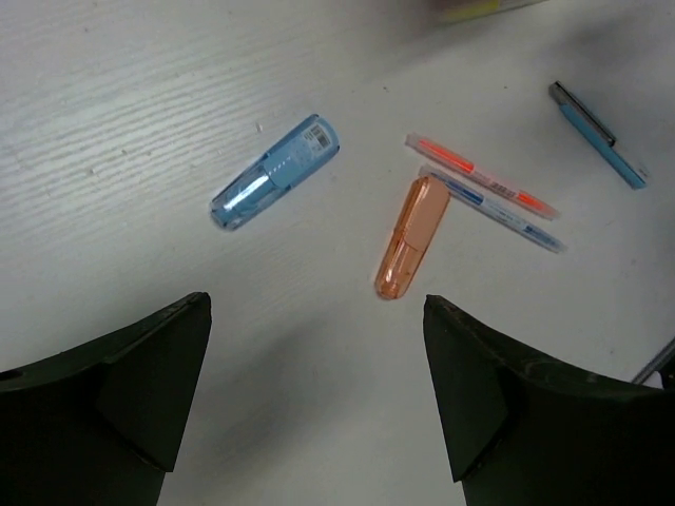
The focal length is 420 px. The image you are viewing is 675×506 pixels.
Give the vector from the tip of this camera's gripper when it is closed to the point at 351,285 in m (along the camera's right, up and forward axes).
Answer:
(0.020, -0.001, 0.120)

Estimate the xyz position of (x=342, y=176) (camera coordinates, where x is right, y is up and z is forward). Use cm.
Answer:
(0.8, 5.1, 26.2)

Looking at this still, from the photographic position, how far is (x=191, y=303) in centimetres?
13.2

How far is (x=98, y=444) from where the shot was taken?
0.259ft

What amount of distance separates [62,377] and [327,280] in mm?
196

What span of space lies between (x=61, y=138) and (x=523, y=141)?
310 millimetres

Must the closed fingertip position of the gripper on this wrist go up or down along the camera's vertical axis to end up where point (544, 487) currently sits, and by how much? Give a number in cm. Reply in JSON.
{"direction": "down", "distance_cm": 2.2}

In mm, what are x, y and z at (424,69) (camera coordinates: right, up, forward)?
(65, 129, 282)

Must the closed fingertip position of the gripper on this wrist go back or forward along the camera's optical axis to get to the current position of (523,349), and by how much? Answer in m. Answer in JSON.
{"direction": "back", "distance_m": 0.057}

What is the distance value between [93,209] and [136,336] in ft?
0.453

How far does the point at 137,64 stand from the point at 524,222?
28.0cm

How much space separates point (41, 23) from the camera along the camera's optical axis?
19.5cm

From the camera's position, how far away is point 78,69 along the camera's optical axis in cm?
20.2

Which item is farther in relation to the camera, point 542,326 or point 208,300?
point 542,326

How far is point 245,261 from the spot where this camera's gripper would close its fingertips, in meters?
0.102

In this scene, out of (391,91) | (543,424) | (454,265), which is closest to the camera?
(543,424)

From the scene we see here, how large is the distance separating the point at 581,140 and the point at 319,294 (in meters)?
0.269

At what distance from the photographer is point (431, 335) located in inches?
5.30

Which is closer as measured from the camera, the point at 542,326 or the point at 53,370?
the point at 53,370

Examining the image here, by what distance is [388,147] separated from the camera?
0.274 metres

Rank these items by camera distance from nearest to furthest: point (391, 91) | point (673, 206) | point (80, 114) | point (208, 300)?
point (208, 300), point (80, 114), point (391, 91), point (673, 206)

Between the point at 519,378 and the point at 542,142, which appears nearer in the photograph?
the point at 519,378

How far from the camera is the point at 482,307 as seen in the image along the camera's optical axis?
31.5 cm

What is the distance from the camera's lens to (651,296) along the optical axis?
0.402 metres

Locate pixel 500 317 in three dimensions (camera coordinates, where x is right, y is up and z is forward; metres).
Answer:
(0.134, -0.048, 0.323)

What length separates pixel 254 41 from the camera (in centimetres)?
23.6

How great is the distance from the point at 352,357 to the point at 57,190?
19.3cm
